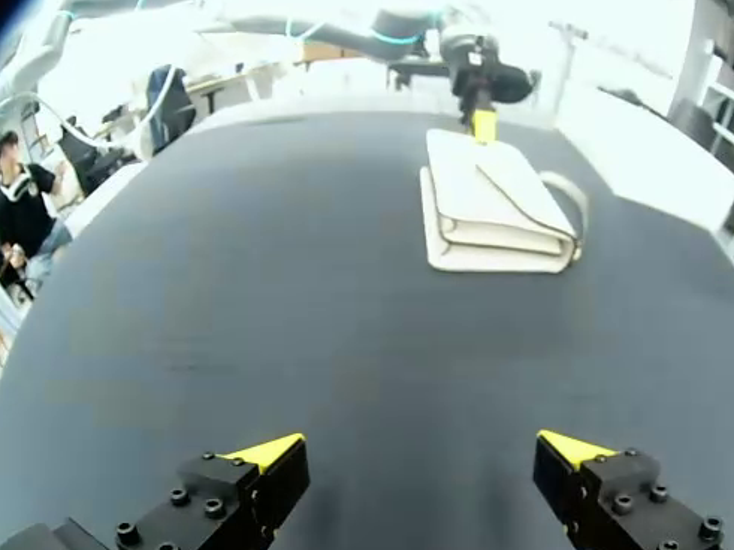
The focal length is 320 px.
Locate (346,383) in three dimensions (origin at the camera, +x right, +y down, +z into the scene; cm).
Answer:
(-1.6, 7.3, 20.8)

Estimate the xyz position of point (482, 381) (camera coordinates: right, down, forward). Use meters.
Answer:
(0.079, 0.074, 0.201)

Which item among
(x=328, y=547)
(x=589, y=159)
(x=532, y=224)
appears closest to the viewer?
(x=328, y=547)

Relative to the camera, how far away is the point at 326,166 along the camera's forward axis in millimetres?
447

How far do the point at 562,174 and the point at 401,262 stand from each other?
1.212 ft

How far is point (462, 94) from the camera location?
400 millimetres

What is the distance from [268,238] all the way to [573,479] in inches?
12.99

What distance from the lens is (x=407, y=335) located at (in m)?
0.234

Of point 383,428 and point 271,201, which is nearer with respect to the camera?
point 383,428

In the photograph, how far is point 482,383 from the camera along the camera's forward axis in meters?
0.201

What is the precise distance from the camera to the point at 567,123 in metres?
0.596

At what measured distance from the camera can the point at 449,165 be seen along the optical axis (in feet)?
1.012

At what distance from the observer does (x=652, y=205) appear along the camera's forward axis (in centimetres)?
39.4

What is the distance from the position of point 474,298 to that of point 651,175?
0.448 metres

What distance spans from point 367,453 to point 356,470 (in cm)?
1.3

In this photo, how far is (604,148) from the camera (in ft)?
1.440

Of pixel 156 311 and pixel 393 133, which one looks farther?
pixel 393 133

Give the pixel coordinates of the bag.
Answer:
[494, 205]
